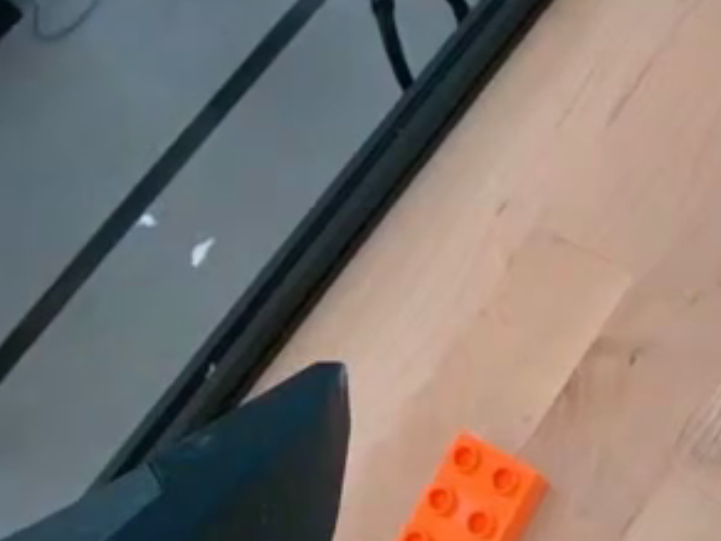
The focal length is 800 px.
In this picture, how far from the camera is the orange block at pixel (455, 539)? A rough figure will do.
roughly 26 centimeters
Order the surface at (712, 356) and the surface at (55, 18) by distance to the camera: which is closest?
the surface at (712, 356)
What's the camera depth reading for the surface at (334, 72)? A rough figure will do.
roughly 167 centimeters
